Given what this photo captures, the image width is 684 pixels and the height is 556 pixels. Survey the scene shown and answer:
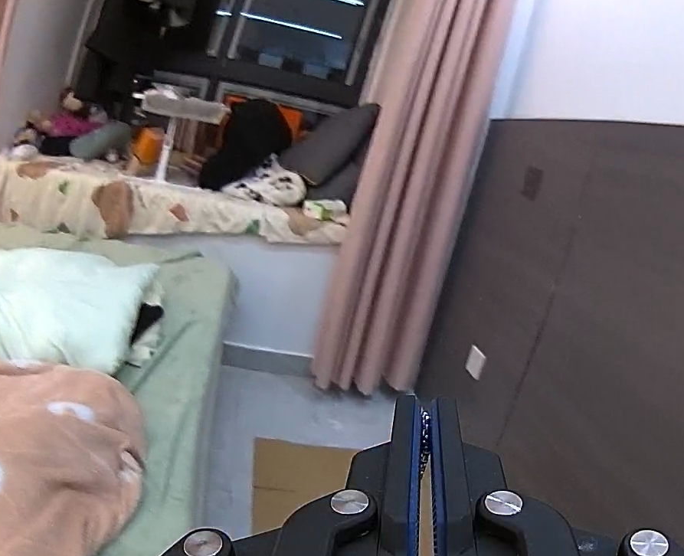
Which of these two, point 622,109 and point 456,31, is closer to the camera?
point 622,109

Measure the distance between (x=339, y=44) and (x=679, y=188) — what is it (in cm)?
220.2

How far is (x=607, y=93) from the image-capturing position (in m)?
1.086

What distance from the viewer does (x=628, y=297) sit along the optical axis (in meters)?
0.898

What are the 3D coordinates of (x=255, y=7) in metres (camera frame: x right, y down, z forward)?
(-0.552, -1.535, 2.360)

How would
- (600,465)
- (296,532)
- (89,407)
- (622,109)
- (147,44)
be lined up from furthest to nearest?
(147,44), (622,109), (600,465), (89,407), (296,532)

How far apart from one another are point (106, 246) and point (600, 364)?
5.209 feet

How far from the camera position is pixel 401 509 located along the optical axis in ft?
0.246

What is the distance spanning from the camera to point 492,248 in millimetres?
1548

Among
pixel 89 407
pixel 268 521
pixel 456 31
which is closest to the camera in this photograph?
pixel 89 407

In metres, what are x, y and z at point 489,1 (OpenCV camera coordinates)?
(0.503, -1.036, 1.470)

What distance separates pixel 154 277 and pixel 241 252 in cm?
66.6

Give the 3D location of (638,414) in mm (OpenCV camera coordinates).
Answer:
(596, 283, 795)

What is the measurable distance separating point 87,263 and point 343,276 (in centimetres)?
92.9

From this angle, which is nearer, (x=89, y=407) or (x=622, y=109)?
(x=89, y=407)

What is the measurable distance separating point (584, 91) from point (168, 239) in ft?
4.989

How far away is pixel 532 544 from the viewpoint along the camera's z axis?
60 mm

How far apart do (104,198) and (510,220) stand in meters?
1.479

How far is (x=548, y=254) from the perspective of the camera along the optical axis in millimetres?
1237

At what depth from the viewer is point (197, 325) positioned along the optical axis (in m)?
1.169

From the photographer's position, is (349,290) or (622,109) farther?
(349,290)

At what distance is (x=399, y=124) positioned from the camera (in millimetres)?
1544

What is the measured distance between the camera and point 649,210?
2.866ft
